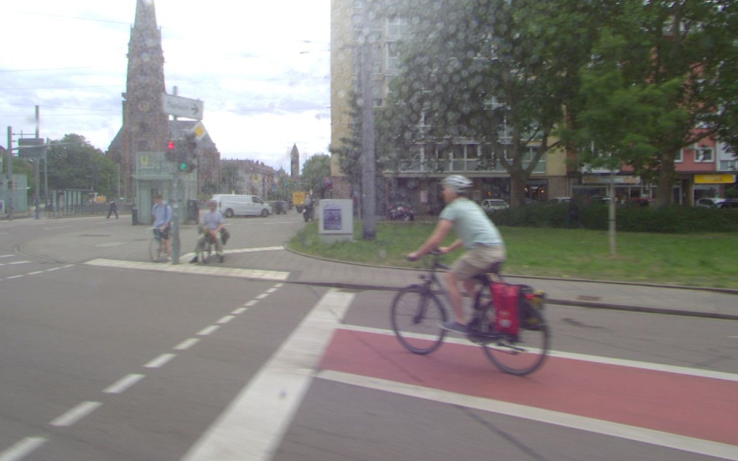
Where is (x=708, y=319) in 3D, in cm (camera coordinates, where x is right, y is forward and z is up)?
(480, 773, -120)

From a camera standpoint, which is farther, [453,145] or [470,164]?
[470,164]

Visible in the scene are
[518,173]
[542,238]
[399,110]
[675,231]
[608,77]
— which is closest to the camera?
[608,77]

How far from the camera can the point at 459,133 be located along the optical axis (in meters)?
37.7

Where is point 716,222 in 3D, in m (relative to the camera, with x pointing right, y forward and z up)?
(15.85, 24.71, 0.38)

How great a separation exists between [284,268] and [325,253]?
214cm

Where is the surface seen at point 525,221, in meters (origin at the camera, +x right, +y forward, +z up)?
(8.63, 29.82, 0.49)

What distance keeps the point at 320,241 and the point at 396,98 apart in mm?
22262

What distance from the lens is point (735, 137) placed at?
25.1 meters

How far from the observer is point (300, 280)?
37.9 ft

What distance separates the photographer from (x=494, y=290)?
508 cm

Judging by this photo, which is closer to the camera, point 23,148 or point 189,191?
point 189,191

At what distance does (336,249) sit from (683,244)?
1269cm

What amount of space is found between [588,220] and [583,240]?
22.0 ft

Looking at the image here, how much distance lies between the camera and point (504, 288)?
472 cm

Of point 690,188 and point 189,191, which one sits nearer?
point 189,191

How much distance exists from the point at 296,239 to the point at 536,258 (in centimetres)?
817

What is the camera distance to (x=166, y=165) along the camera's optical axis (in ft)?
106

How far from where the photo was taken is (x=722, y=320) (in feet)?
25.0

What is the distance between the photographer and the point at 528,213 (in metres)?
29.9

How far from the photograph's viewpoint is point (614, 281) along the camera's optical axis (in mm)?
10514

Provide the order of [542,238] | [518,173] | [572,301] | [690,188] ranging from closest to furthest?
[572,301] < [542,238] < [518,173] < [690,188]

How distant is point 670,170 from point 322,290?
73.1ft
